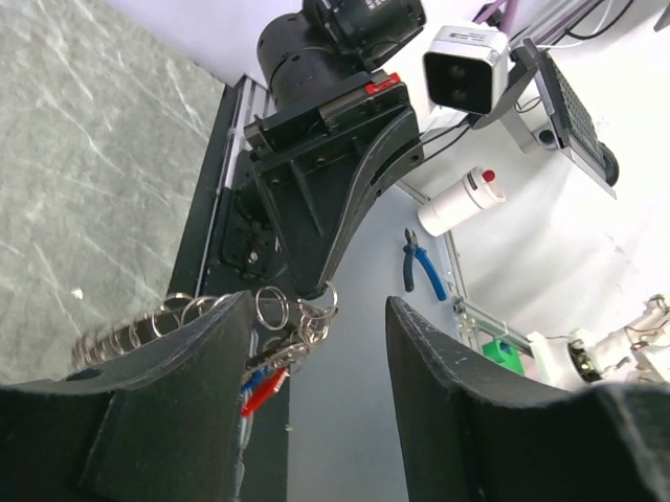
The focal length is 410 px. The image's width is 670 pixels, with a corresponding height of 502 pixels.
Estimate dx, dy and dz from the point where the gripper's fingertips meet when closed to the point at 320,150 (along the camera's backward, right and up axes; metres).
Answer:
(-0.088, -0.001, 0.078)

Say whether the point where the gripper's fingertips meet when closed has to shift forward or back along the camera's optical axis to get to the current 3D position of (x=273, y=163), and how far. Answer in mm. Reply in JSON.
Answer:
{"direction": "forward", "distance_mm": 90}

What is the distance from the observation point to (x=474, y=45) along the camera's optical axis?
0.22m

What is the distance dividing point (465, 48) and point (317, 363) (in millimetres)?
373

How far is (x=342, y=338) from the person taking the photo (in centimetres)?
54.3

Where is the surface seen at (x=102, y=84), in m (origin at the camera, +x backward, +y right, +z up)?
(-0.480, -0.274, 0.201)

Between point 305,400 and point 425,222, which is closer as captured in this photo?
point 305,400

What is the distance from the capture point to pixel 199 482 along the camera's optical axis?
0.09 m

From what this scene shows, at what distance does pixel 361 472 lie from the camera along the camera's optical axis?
1.500 feet

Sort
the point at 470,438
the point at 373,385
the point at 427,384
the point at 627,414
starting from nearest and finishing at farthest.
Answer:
the point at 627,414
the point at 470,438
the point at 427,384
the point at 373,385

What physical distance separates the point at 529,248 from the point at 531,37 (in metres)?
0.79

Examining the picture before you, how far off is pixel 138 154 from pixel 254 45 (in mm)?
312

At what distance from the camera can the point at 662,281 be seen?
1.39m

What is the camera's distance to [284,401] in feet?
1.42

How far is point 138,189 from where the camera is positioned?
44.2 cm

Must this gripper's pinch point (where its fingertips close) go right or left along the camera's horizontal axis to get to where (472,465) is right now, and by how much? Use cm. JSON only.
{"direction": "right", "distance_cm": 2.6}

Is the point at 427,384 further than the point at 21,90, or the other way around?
the point at 21,90

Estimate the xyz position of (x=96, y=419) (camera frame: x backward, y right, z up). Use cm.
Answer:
(-5.3, -3.1, -2.2)

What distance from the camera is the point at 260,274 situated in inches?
19.36

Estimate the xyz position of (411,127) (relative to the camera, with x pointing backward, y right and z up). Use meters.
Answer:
(-0.236, 0.045, 0.073)

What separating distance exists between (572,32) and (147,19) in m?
0.64

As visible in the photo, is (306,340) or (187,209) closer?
(306,340)

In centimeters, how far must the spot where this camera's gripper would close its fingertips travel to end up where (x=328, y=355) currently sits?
37.6

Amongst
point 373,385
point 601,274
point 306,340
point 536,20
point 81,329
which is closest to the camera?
point 306,340

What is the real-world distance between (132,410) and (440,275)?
2.652 feet

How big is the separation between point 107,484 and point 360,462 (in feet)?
1.49

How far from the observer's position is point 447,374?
0.08 meters
